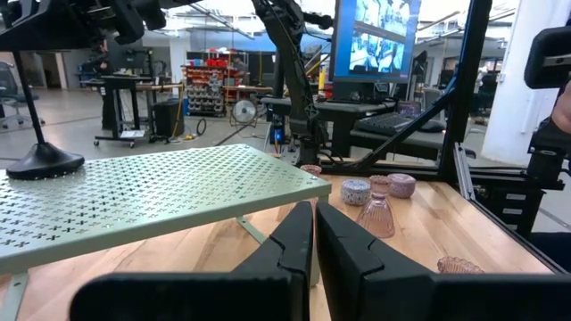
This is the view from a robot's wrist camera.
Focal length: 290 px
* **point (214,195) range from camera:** 26.4 cm
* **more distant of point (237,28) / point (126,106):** Point (237,28)
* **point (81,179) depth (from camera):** 28.8 cm
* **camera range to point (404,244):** 46.2 cm
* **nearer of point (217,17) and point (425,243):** Point (425,243)
